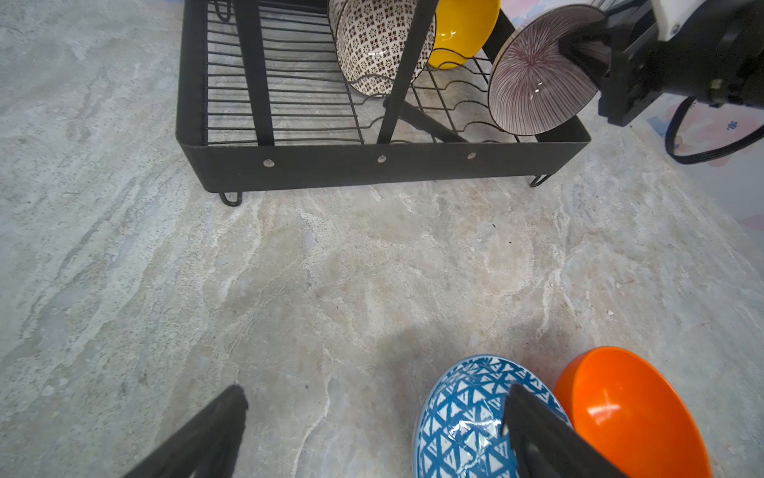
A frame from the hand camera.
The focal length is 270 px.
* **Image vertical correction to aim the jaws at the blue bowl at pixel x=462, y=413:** down
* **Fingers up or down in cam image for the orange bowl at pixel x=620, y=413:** down
